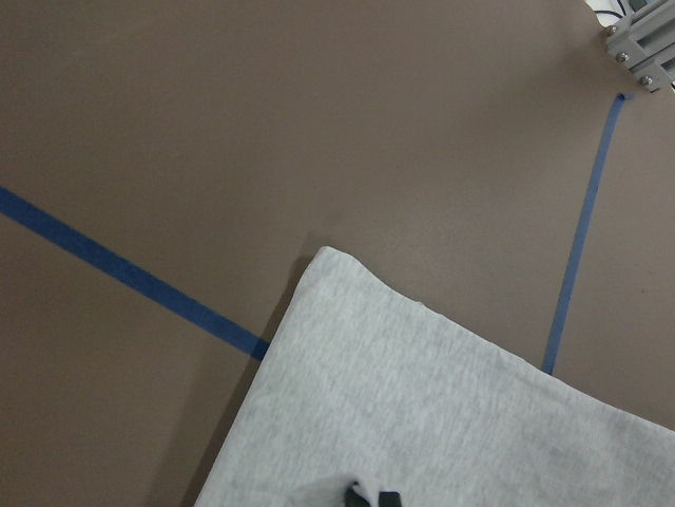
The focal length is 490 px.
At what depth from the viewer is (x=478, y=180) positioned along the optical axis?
0.338 meters

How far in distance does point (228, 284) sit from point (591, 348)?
0.259 metres

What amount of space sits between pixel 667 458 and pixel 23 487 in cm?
37.5

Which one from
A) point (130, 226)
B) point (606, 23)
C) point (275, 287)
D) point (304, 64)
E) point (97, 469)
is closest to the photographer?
point (97, 469)

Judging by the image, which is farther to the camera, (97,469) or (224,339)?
(224,339)

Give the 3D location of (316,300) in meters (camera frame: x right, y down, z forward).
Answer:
(-0.011, 0.024, 0.263)

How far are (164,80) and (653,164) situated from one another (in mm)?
405

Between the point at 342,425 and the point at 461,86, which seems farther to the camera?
the point at 461,86

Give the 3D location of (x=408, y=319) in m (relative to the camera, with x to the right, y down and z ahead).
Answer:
(0.041, 0.036, 0.283)

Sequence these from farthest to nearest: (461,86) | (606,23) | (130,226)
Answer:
1. (606,23)
2. (461,86)
3. (130,226)

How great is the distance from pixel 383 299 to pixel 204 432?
0.118m

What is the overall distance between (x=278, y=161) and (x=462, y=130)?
14.1 centimetres

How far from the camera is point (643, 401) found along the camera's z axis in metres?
0.357

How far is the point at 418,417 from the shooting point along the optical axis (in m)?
0.269

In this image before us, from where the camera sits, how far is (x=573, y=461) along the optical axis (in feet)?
1.009

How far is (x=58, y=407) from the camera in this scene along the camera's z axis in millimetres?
207

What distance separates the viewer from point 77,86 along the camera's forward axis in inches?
9.55

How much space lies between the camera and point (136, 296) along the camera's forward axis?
230 mm

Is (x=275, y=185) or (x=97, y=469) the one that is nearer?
(x=97, y=469)

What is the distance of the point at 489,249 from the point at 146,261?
215 mm

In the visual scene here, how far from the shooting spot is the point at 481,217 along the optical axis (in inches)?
13.06

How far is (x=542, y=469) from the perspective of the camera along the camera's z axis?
0.298 metres

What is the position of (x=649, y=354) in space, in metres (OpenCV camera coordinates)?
(0.235, 0.074, 0.370)
